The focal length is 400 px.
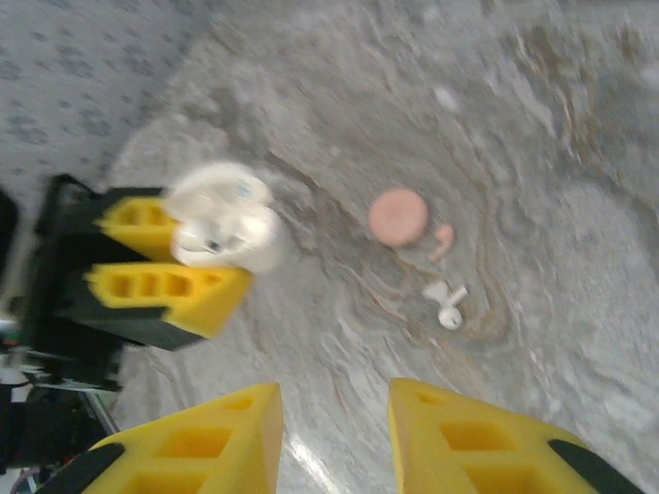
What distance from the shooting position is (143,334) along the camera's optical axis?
0.179 meters

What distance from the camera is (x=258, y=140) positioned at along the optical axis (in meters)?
0.464

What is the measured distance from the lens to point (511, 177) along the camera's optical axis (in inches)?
12.23

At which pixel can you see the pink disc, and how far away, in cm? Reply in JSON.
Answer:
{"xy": [397, 217], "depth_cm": 32.2}

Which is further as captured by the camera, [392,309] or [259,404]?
[392,309]

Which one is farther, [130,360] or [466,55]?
[130,360]

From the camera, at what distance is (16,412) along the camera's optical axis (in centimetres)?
38.7

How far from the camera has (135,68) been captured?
2.023 ft

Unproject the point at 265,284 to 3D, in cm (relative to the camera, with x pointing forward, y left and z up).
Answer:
(38.9, 6.4, -3.6)

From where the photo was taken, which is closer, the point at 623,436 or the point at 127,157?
the point at 623,436

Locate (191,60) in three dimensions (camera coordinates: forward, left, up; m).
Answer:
(0.599, 0.210, 0.281)

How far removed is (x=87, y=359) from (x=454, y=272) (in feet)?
0.798

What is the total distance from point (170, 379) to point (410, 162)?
1.045 feet

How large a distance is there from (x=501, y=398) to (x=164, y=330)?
0.216 meters

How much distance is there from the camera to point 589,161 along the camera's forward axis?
0.288m

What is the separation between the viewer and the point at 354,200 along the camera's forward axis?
0.373 metres

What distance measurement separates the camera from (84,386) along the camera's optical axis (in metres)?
0.191

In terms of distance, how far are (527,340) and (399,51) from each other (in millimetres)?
303
